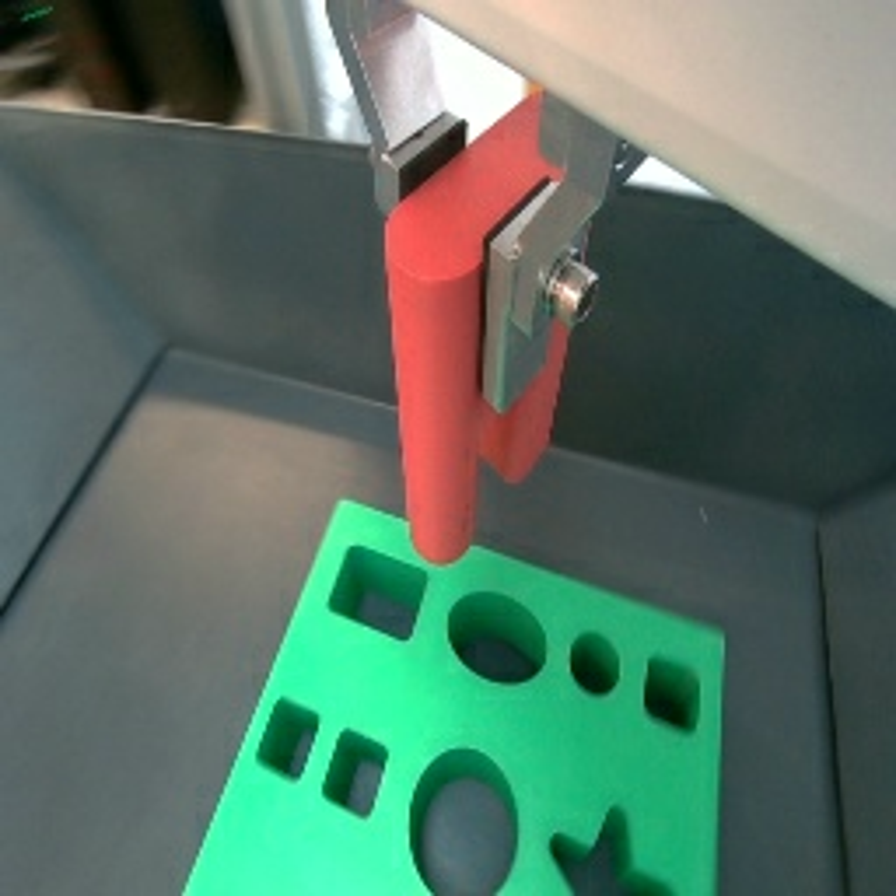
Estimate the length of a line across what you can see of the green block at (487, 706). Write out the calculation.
True span ≈ 23.7 cm
Edges: (263, 699), (718, 715)
Apparent span = √((718 - 263)² + (715 - 699)²) = 455 px
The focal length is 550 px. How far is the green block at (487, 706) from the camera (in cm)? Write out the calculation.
Distance = focal length · true span / apparent span = 550 · 23.7 / 455 = 28.6 cm
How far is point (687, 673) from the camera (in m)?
0.29
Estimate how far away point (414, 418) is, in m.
0.14
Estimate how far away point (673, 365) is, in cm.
35.4
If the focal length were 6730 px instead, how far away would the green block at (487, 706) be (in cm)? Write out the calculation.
Distance = focal length · true span / apparent span = 6730 · 23.7 / 455 = 350.6 cm
